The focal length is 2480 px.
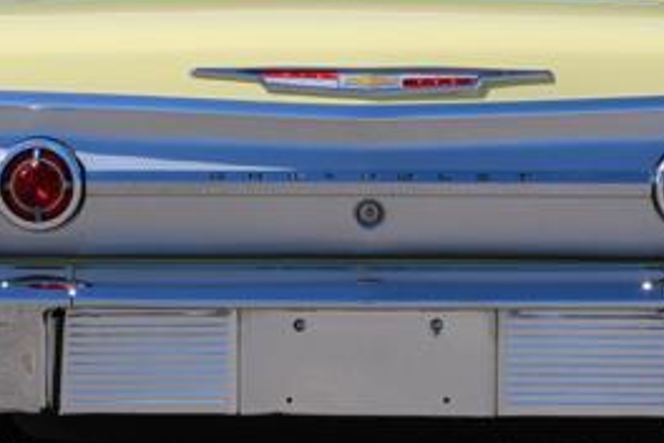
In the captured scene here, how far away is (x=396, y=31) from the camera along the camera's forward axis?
4023mm

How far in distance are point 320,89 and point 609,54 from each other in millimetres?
475

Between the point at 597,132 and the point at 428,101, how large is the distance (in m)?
0.27

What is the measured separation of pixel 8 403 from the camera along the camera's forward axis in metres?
3.86

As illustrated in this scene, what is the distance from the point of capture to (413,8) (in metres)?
4.30

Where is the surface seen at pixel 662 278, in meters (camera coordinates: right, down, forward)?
(0.52, 0.09, 3.92)

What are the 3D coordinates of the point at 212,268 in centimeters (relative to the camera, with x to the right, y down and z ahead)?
(-19, 7, 394)

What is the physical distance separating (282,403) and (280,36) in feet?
1.98

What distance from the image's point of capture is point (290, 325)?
12.7 ft

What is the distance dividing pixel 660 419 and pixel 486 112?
584mm

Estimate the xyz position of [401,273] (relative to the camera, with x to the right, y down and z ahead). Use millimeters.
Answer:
(110, 82, 3931)

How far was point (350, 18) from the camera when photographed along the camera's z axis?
13.5 feet

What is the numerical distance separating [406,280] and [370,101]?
11.3 inches

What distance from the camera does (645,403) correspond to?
3863mm

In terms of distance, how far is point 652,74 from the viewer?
3.96 m

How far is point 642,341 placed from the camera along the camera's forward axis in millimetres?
3878

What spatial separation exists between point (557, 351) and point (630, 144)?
0.35 metres

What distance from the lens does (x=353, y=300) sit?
3865 millimetres
